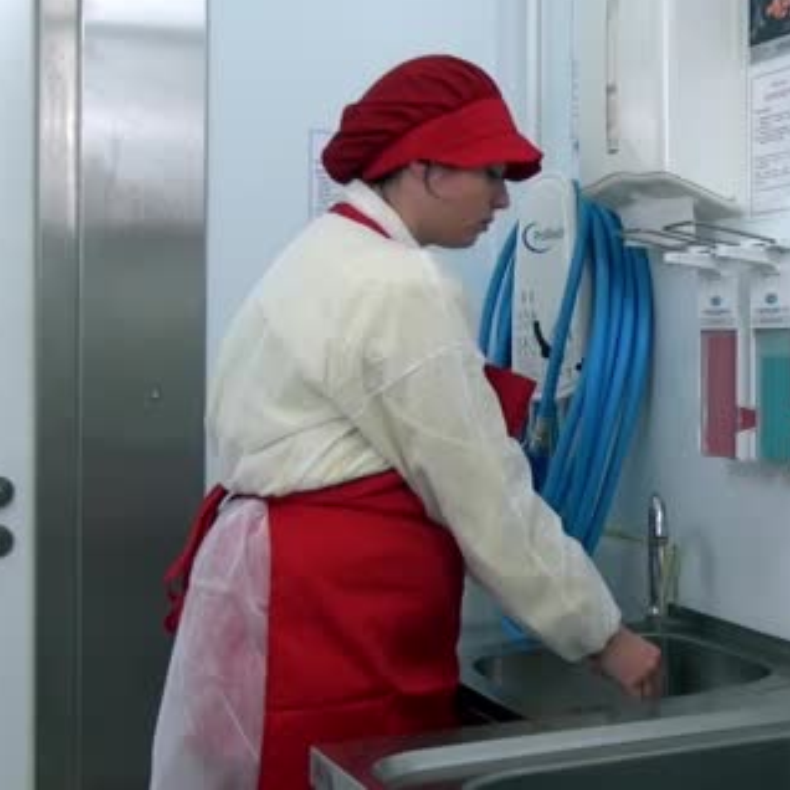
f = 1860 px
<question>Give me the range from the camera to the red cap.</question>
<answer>Approximately 2.52 m.</answer>
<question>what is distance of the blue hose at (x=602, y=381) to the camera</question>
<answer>Looks like 2.93 m.</answer>
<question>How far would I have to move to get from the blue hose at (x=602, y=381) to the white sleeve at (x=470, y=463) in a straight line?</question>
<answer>Around 0.55 m, point to point.</answer>
